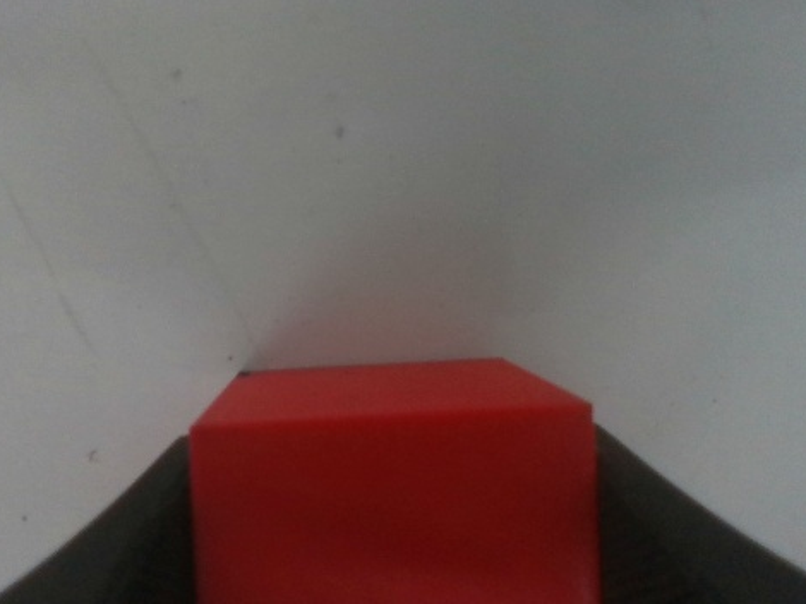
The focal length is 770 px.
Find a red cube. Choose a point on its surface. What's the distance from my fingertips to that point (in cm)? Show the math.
Where the fingertips would meet: pixel (396, 485), depth ≈ 11.9 cm
Red cube: pixel (395, 477), depth ≈ 10.2 cm
Forward = object depth - fingertip depth = 10.2 - 11.9 = -1.7 cm
Right of the fingertips ≈ -0.1 cm
Down from the fingertips ≈ -0.5 cm
Total distance = sqrt(forward^2 + right^2 + down^2) = sqrt((-1.7)^2 + (-0.1)^2 + (-0.5)^2) = 1.8 cm
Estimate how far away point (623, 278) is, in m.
0.15
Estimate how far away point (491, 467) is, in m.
0.10
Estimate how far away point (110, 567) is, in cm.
8.1
